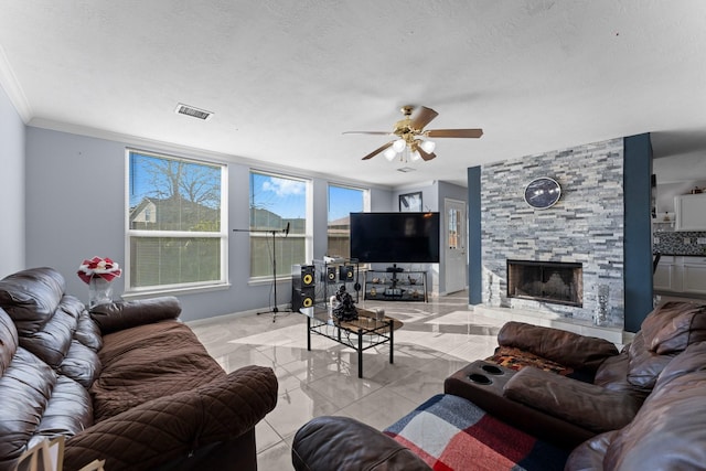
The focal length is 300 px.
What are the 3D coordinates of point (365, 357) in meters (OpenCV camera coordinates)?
(0.13, 1.24, 3.07)

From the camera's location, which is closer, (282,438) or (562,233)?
(282,438)

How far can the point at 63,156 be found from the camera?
126 inches

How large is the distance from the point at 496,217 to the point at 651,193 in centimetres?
174

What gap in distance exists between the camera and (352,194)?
6.38 meters

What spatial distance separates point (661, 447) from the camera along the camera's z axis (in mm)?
590

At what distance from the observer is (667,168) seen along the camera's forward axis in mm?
5156

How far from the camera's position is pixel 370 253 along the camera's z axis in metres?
5.62

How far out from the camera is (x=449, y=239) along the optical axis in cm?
643

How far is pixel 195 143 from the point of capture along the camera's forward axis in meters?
3.82

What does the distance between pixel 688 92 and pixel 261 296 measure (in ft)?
17.1

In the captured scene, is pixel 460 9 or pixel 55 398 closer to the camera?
pixel 55 398

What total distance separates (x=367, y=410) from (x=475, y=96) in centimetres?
262

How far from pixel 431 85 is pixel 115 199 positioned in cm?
362

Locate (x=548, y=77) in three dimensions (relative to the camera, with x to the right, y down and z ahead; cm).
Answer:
(146, -118, 226)

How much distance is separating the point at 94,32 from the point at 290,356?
289 cm

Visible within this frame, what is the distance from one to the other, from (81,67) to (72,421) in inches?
90.6

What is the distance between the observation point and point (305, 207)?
215 inches

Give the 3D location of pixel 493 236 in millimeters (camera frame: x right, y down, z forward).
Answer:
(2218, 17, 4785)

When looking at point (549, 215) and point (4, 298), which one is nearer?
point (4, 298)

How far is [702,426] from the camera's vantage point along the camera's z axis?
581 millimetres

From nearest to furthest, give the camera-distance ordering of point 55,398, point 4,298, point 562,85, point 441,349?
point 55,398
point 4,298
point 562,85
point 441,349

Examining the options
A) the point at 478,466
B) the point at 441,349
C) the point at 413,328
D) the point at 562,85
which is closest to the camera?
the point at 478,466
